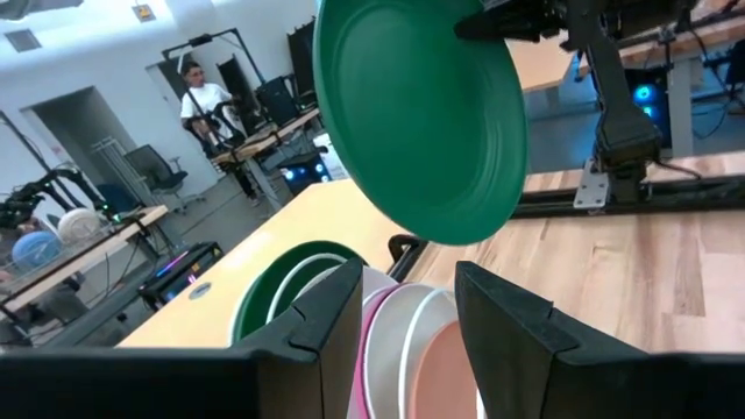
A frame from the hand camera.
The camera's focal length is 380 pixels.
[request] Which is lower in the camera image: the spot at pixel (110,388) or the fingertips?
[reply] The spot at pixel (110,388).
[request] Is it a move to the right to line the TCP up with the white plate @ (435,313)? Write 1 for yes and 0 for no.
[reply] 1
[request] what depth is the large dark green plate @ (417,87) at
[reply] About 13.5 inches.
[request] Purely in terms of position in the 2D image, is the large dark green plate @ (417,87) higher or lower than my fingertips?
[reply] Higher.
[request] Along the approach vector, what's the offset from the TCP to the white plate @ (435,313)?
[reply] About 9.1 inches.
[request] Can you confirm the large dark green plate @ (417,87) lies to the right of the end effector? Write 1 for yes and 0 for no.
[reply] 1
